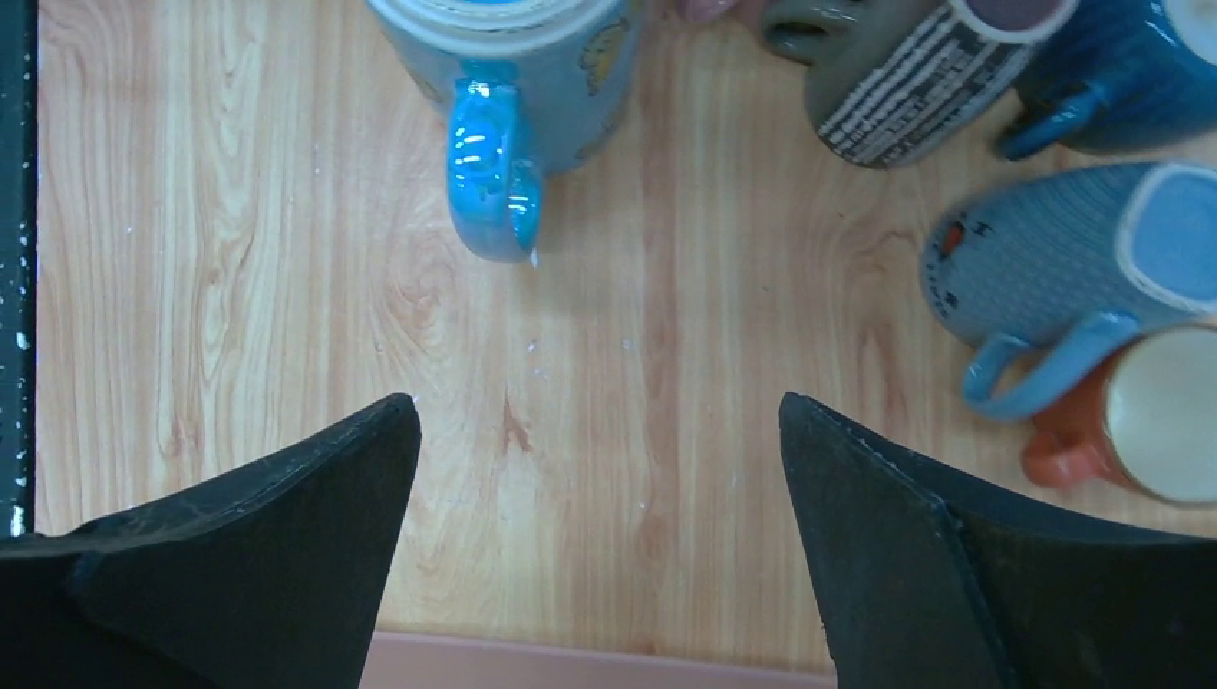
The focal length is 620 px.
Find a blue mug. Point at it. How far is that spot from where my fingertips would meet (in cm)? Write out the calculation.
Where the fingertips would meet: pixel (577, 415), depth ≈ 14.9 cm
Blue mug: pixel (1071, 261), depth ≈ 19.3 cm
Forward = object depth - fingertip depth = 19.3 - 14.9 = 4.4 cm
Right of the fingertips ≈ 15.4 cm
Down from the fingertips ≈ -4.3 cm
Distance = sqrt(forward^2 + right^2 + down^2) = sqrt(4.4^2 + 15.4^2 + (-4.3)^2) = 16.6 cm
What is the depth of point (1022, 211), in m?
0.21
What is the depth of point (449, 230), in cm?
26.4
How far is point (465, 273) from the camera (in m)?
0.26
